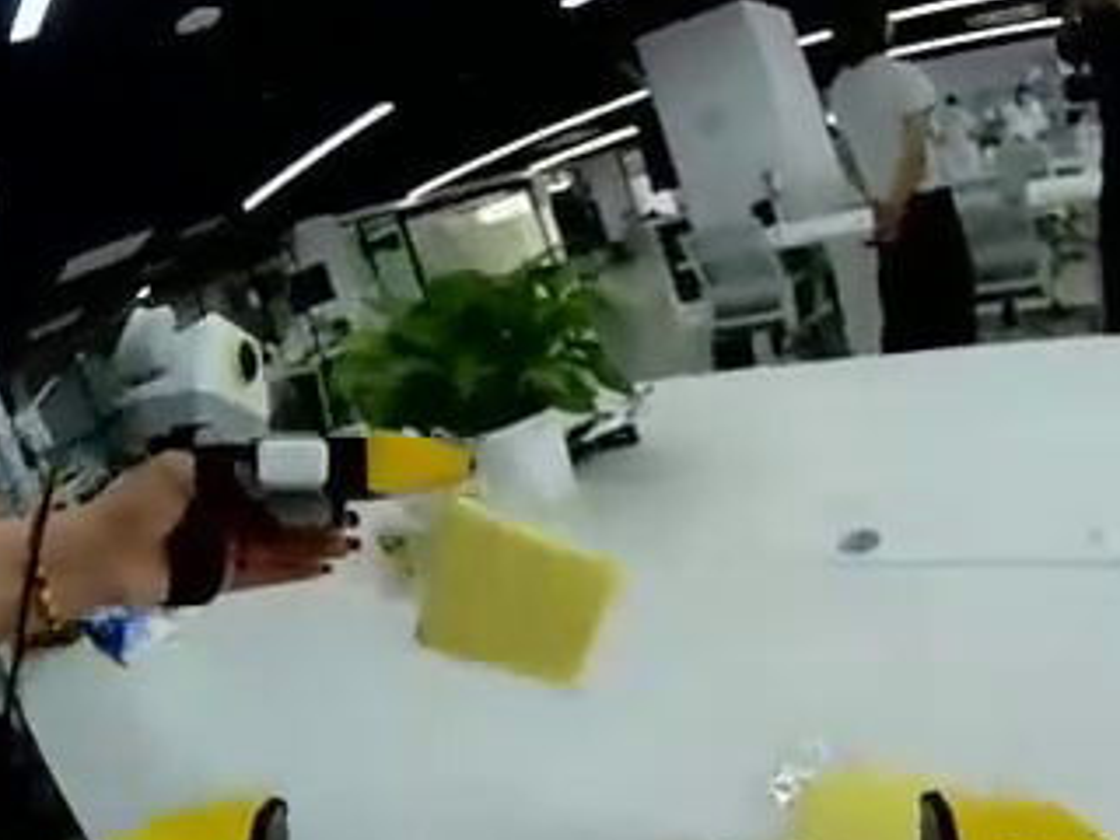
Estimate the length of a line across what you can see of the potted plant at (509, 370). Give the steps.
Real size ~ 24.9 cm
Edges: (401, 306), (579, 412)
Size in the image = sqrt((579 - 401)**2 + (412 - 306)**2) = 207 px
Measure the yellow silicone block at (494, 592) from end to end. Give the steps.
Real size ~ 8.7 cm
Edges: (423, 562), (597, 636)
Size in the image = sqrt((597 - 423)**2 + (636 - 562)**2) = 189 px
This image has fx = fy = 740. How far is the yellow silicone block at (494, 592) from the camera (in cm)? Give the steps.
Depth = focal length * real size / size in the image = 740 * 8.7 / 189 = 34.1 cm
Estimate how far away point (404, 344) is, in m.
0.847
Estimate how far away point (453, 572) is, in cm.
32.7
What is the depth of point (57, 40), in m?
2.207
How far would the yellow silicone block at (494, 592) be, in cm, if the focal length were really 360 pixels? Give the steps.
Depth = focal length * real size / size in the image = 360 * 8.7 / 189 = 16.6 cm
